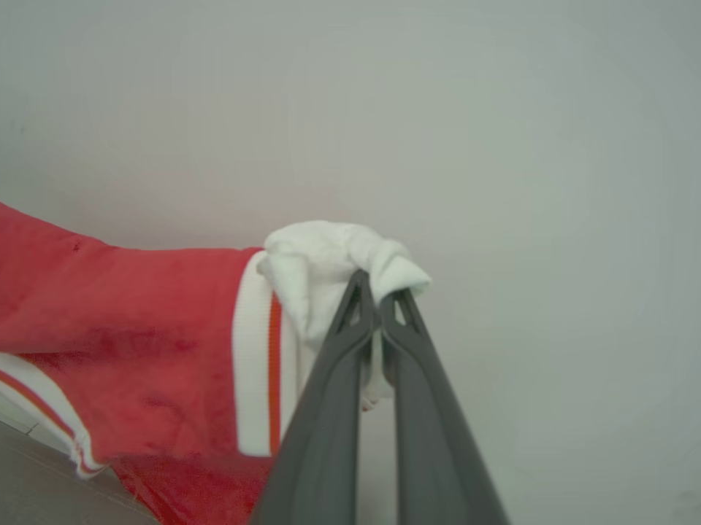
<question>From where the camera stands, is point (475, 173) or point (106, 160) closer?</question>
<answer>Point (475, 173) is in front.</answer>
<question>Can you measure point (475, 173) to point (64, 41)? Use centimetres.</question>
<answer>Around 31.7 cm.</answer>
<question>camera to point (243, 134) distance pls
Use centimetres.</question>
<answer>Its depth is about 26.4 cm.</answer>
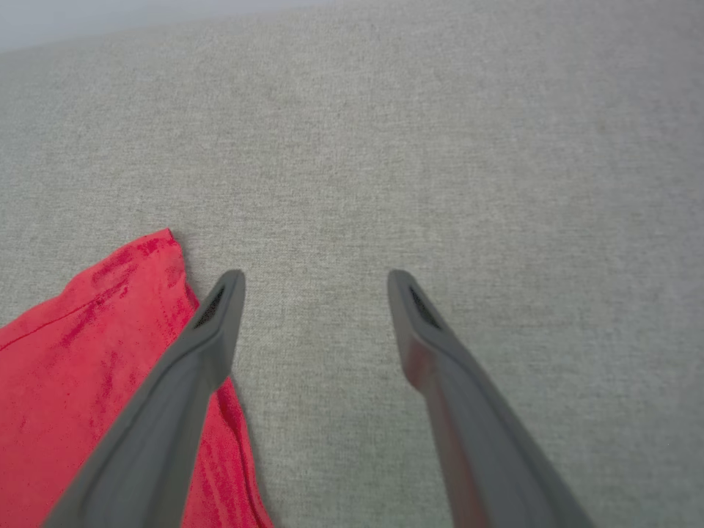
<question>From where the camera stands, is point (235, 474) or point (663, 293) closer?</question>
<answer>Point (235, 474) is in front.</answer>
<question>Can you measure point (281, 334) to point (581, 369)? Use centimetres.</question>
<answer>Around 12.3 cm.</answer>
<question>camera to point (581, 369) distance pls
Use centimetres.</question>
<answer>Its depth is about 15.2 cm.</answer>
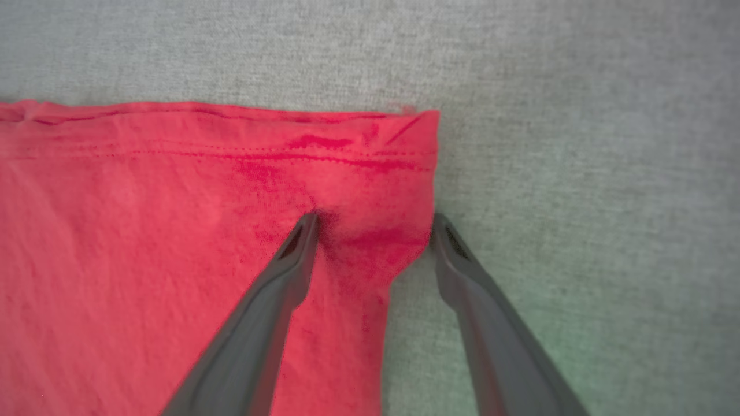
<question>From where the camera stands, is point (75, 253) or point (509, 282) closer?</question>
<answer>Point (509, 282) is in front.</answer>
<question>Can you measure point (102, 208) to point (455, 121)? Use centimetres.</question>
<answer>Around 15.6 cm.</answer>
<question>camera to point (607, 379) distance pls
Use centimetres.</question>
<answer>Its depth is about 8.5 cm.</answer>
